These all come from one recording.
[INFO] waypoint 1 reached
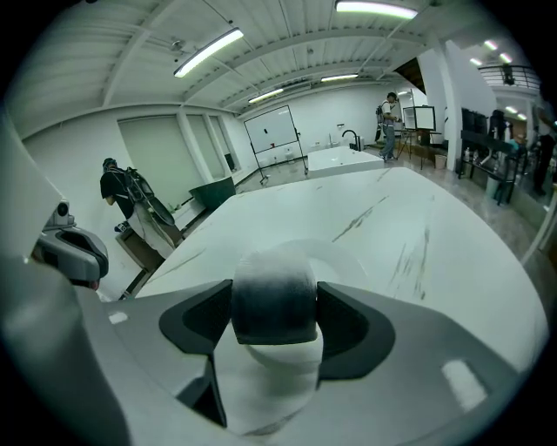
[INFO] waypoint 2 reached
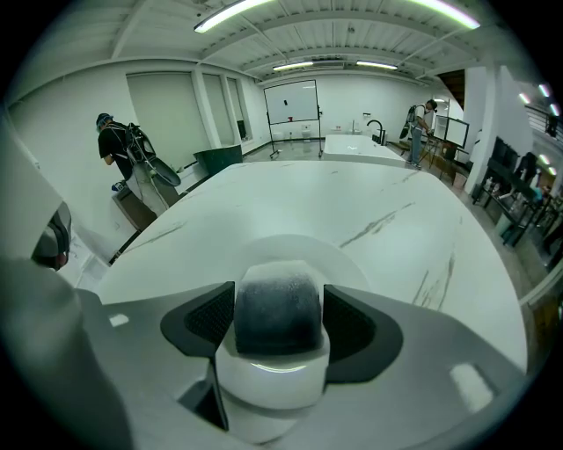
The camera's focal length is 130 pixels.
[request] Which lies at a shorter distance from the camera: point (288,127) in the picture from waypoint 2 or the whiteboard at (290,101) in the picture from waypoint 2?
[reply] whiteboard at (290,101) in the picture from waypoint 2
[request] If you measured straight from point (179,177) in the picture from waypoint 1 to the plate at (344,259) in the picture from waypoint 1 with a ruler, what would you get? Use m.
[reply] 3.60
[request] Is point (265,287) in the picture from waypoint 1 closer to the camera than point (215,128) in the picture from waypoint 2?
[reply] Yep.
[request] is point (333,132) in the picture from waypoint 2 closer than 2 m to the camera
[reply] Nope.
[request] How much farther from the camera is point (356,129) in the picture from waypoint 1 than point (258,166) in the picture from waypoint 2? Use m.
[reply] 3.77
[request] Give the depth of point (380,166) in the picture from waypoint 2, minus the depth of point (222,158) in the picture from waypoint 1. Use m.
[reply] -3.60
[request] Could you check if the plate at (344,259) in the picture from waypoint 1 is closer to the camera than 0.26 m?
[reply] Yep.
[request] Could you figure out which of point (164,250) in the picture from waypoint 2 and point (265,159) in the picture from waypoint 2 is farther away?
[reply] point (265,159) in the picture from waypoint 2
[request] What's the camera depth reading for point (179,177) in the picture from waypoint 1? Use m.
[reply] 2.64
